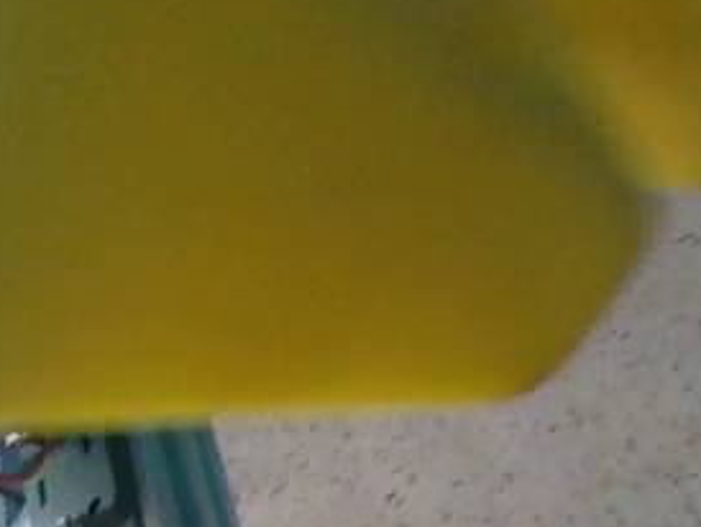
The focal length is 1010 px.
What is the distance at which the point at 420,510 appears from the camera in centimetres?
30.2

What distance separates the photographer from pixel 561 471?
26.7 centimetres

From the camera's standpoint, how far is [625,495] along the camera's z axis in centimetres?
25.0

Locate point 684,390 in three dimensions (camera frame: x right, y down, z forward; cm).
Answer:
(8.5, 3.2, 24.7)

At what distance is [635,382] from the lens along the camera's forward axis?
25.8 cm

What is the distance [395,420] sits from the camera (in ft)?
1.055

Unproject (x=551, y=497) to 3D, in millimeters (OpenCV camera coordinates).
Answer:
(55, 64, 267)

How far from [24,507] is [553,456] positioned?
1.049ft

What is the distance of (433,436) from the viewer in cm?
30.7

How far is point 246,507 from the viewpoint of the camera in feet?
1.202

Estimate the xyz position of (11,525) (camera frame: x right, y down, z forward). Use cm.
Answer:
(-16.8, 13.1, 50.1)

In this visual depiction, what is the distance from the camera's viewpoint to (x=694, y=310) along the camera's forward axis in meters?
0.252

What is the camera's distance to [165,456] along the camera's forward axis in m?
0.418
